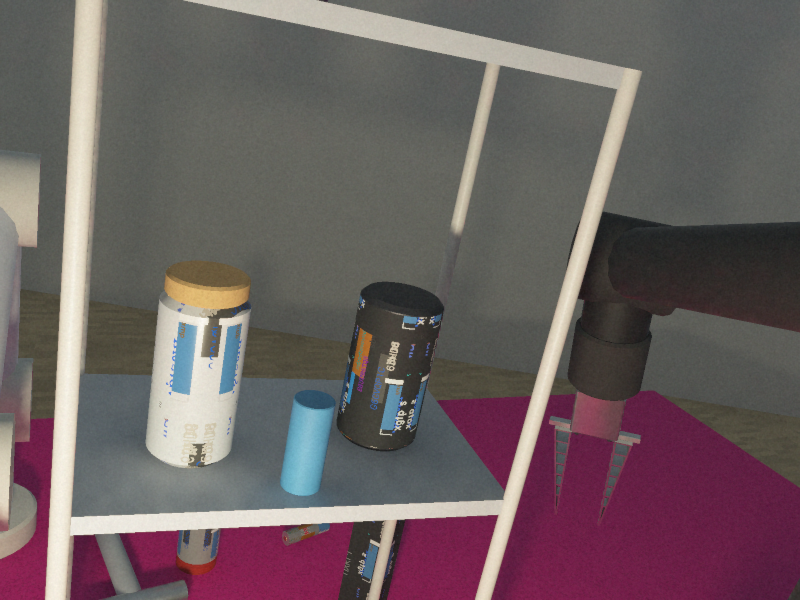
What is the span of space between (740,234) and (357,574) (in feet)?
1.940

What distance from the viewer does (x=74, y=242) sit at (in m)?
0.388

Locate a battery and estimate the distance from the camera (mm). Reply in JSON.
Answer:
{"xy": [303, 532], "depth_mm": 976}

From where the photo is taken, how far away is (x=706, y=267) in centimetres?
49.8

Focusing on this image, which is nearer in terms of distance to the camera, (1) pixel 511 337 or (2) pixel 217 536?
(2) pixel 217 536

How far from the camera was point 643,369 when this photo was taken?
0.744 meters

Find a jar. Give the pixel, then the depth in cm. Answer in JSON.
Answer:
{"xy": [198, 363], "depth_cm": 48.9}

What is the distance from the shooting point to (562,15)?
2828mm

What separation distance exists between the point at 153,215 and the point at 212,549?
2.358 m

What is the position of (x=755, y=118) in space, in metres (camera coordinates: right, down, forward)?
(1.411, -0.720, 2.981)

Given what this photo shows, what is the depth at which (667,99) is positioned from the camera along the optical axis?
2945mm

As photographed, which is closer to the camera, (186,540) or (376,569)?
(376,569)

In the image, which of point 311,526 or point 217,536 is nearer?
point 217,536

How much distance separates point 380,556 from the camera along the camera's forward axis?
79.1 cm

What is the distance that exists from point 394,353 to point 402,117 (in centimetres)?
248.6

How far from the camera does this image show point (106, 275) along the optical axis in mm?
3099

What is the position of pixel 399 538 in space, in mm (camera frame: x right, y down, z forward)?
(-1, 276, 869)

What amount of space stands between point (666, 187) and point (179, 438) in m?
2.890

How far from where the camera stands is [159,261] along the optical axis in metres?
3.088
